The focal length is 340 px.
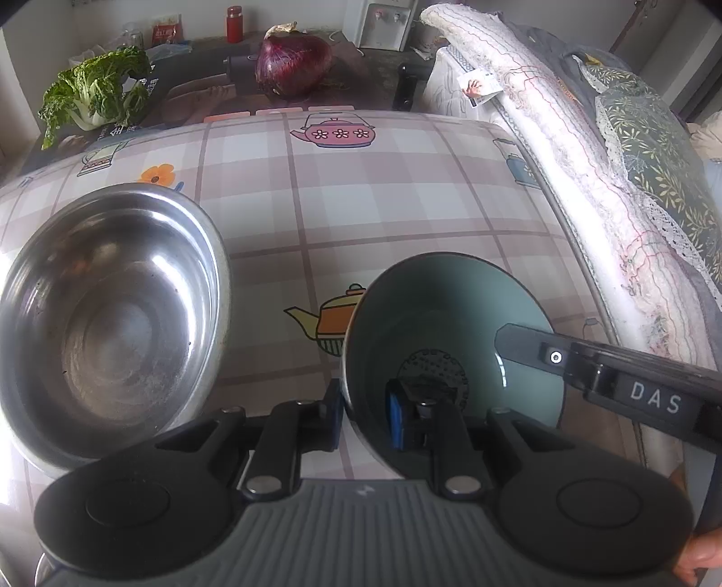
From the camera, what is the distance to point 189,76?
0.364 metres

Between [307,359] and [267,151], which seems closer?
[307,359]

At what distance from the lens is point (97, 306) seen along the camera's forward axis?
16.4 cm

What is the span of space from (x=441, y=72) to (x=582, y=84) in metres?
0.263

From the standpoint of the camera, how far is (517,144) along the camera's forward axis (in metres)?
0.328

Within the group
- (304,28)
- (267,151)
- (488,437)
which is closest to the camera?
(488,437)

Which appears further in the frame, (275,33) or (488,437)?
(275,33)

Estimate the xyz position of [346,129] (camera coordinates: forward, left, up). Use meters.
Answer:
(0.274, 0.016, 0.160)

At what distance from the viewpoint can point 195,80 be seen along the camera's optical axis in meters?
0.360

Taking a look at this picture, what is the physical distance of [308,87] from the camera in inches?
13.22

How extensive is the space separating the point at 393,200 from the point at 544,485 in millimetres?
224

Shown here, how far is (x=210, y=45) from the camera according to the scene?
1137 millimetres

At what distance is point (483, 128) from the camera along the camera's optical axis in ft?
1.071

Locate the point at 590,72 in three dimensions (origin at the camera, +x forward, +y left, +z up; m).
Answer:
(0.421, -0.444, 0.460)

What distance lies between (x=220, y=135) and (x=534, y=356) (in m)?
0.289

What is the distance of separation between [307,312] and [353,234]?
0.065 metres

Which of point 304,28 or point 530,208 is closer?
point 530,208

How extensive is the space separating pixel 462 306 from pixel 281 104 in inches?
13.56

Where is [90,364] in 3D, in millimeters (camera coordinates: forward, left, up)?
(152, 166, -34)

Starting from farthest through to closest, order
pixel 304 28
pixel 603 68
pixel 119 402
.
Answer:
pixel 304 28 → pixel 603 68 → pixel 119 402

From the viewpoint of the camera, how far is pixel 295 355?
0.186m

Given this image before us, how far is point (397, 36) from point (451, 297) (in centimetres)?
171.0

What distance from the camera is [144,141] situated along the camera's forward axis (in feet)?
0.783
